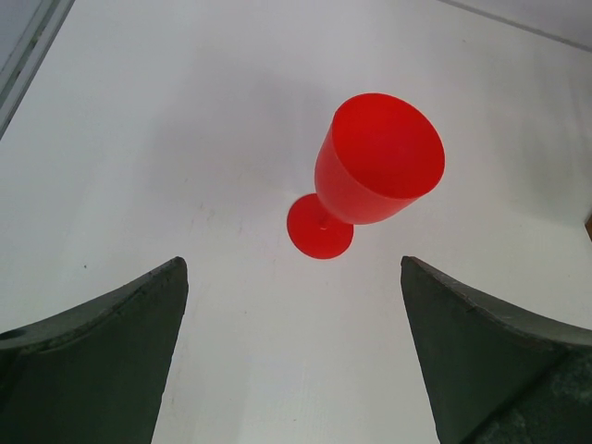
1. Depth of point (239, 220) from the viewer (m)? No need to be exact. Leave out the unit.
0.38
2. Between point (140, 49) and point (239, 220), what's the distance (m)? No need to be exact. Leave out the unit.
0.24
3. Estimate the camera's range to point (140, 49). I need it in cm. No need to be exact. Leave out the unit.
42
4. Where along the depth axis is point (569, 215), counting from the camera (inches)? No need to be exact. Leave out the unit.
19
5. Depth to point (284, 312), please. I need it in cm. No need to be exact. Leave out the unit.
36
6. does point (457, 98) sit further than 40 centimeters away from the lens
Yes.
